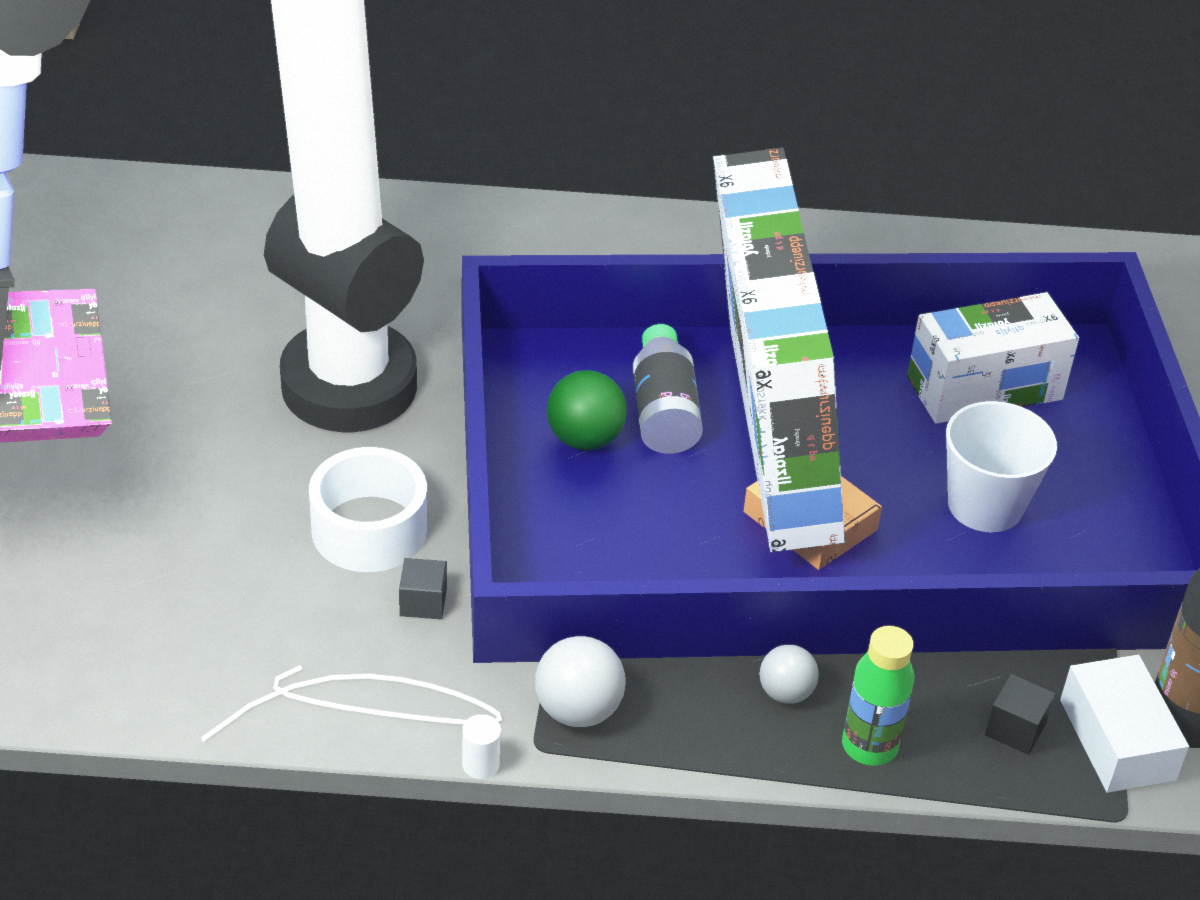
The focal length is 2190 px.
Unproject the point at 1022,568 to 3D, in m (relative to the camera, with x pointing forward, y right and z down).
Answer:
(1.768, 0.340, 0.095)

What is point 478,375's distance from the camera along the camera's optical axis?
1797mm

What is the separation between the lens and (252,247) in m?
2.02

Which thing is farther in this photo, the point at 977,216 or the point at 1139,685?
the point at 977,216

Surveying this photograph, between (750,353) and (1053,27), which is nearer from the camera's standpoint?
(750,353)

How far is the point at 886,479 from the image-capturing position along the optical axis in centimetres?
183.5

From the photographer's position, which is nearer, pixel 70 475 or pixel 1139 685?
pixel 1139 685

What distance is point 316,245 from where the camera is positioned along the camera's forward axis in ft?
5.71

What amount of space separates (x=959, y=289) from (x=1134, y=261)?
156 millimetres

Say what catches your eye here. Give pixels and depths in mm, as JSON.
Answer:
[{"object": "cup", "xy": [997, 451], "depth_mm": 1820}, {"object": "ball", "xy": [586, 410], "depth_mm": 1796}]

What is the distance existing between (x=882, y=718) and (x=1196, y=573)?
0.25 meters

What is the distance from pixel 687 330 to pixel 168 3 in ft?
5.89

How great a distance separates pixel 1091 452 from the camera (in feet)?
6.14

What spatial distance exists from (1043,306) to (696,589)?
18.23 inches

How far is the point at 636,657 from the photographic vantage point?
1.68 m

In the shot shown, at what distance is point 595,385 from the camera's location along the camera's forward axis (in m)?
1.80

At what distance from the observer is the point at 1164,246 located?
208.7cm

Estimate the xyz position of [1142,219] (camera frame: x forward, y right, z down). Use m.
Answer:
(3.187, 0.788, -0.335)
